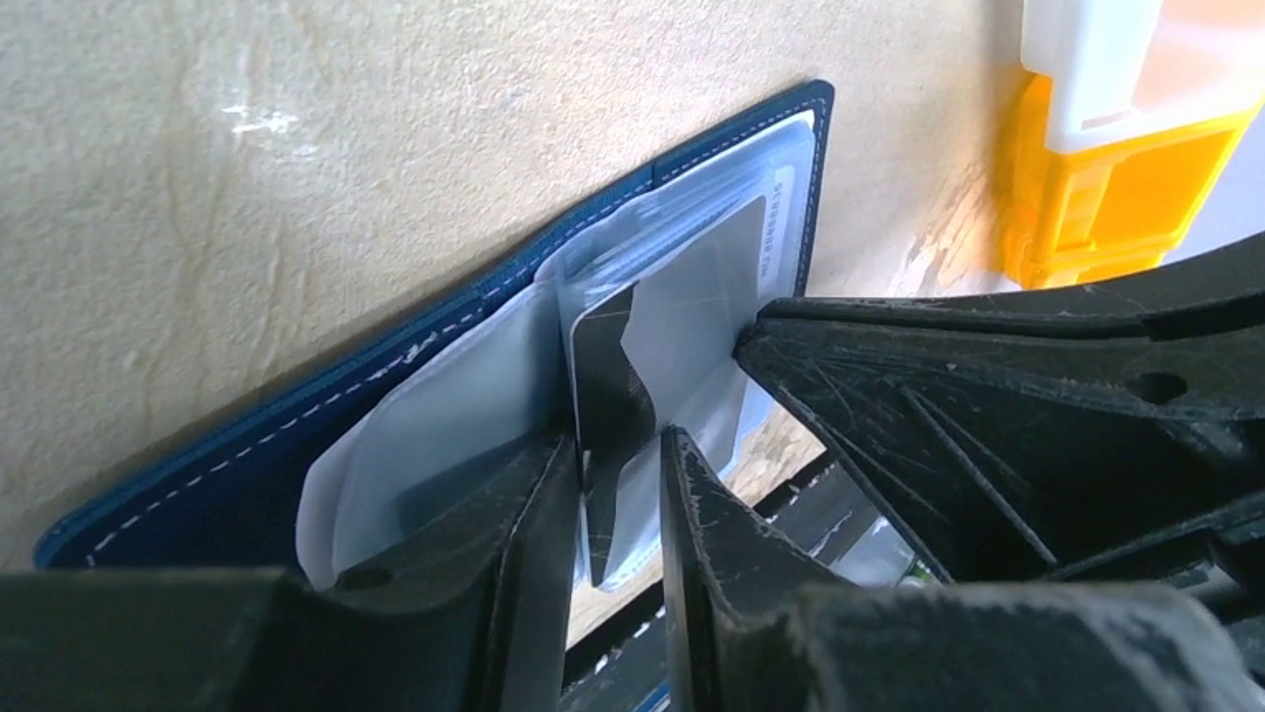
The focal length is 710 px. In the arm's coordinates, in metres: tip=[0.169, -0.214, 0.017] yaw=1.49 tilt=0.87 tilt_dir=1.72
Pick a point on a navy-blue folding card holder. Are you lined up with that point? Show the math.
Navy-blue folding card holder: pixel (202, 512)
Where the gripper would land if lowered straight down: (616, 435)
Gap right in the picture ≈ -0.068 m
Gap up in the picture ≈ 0.035 m (measured in the arm's xy plane; from this camera angle, the point appears below the landing spot)
Picture right, in the arm's axes = (cos(yaw), sin(yaw)) = (cos(1.49), sin(1.49)) = (0.081, 0.997)
Picture up, in the arm's axes = (-sin(yaw), cos(yaw)) = (-0.997, 0.081)
Move = gap right × picture right + gap up × picture up = -0.068 × (0.081, 0.997) + 0.035 × (-0.997, 0.081) = (-0.040, -0.065) m
New position = tip + move = (0.169, -0.214) + (-0.040, -0.065) = (0.129, -0.279) m
Length of the move = √((-0.040)² + (-0.065)²) = 0.076 m
Lined up (within 0.02 m)? 0.076 ≥ 0.02, so no
